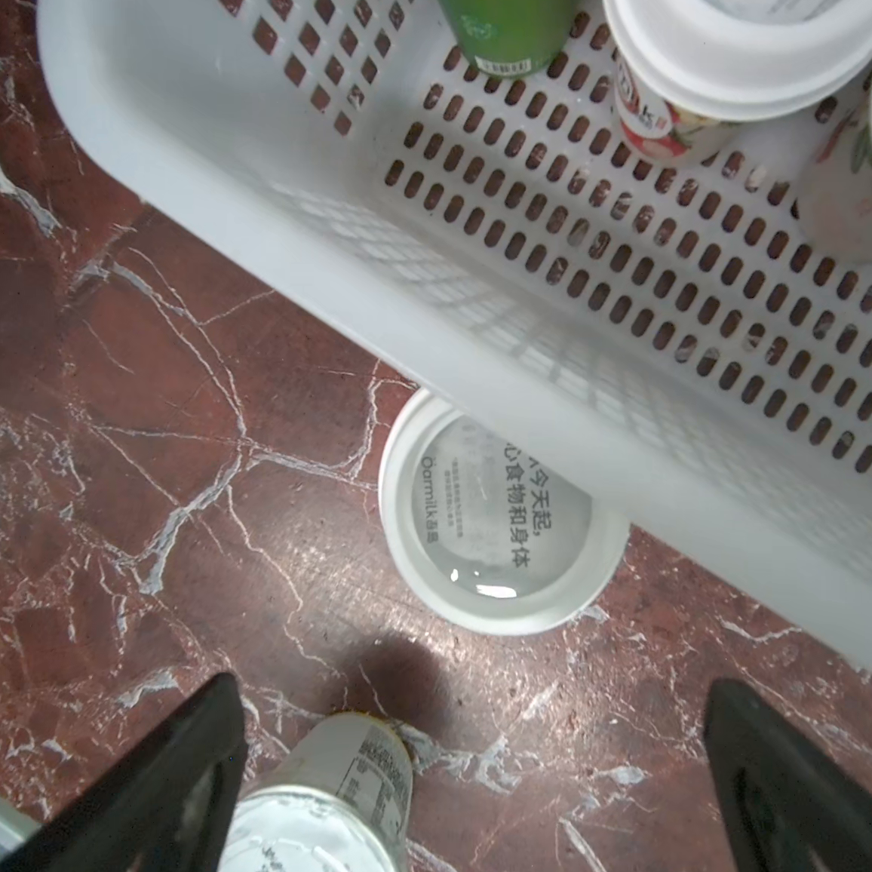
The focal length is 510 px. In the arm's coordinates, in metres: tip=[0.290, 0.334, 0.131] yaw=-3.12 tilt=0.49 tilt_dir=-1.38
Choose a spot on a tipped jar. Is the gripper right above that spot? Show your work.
Tipped jar: pixel (326, 787)
Going straight down, the gripper lands at: (487, 625)
Offset right in the picture ≈ -0.055 m
Offset up in the picture ≈ -0.064 m
Picture right, in the arm's axes = (cos(yaw), sin(yaw)) = (cos(-3.12), sin(-3.12)) = (-1.000, -0.022)
Picture up, in the arm's axes = (-sin(yaw), cos(yaw)) = (0.022, -1.000)
Move = offset right · picture right + offset up · picture up = -0.055 · (-1.000, -0.022) + (-0.064) · (0.022, -1.000) = (0.054, 0.065) m
New position = tip + move = (0.290, 0.334) + (0.054, 0.065) = (0.344, 0.399) m
Length of the move = √(0.054² + 0.065²) = 0.085 m
Lined up (within 0.02 m)? 0.085 ≥ 0.02, so no
